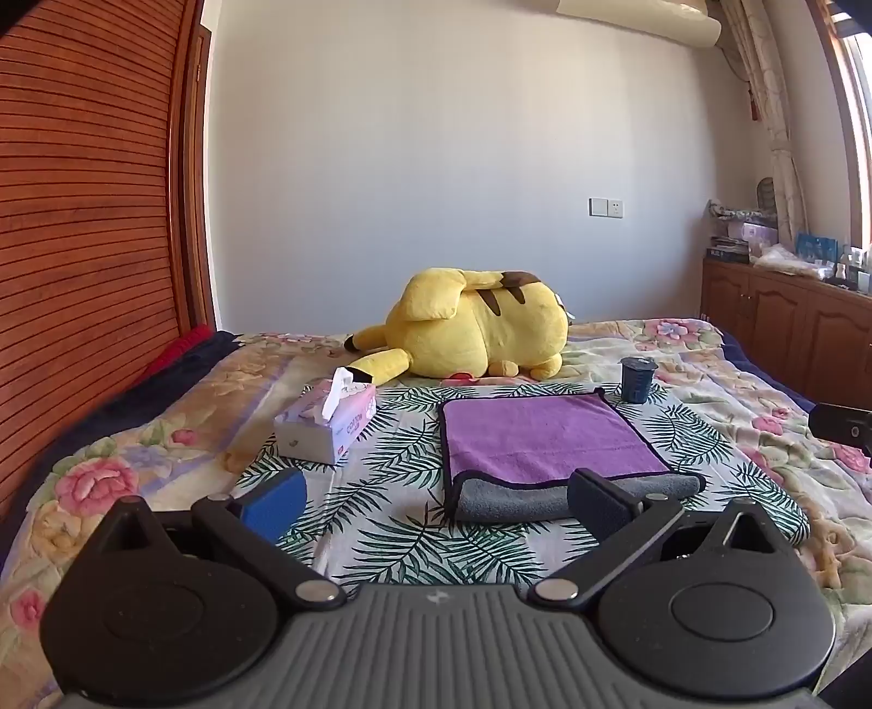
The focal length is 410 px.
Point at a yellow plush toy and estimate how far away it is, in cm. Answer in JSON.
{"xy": [455, 321], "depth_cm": 78.9}
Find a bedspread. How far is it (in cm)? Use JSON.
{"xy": [201, 449], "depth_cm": 51.5}
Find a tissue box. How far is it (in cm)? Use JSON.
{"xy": [304, 439], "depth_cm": 48.1}
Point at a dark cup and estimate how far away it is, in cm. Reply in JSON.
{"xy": [637, 370], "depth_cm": 62.0}
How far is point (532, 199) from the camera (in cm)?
165.2
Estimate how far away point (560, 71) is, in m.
1.422
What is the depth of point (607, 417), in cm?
58.2
